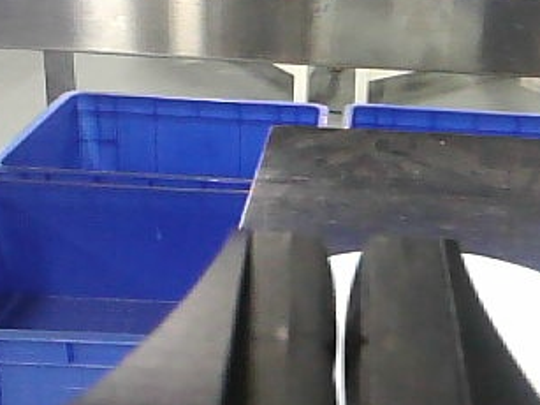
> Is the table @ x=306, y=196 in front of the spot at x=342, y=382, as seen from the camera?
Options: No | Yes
No
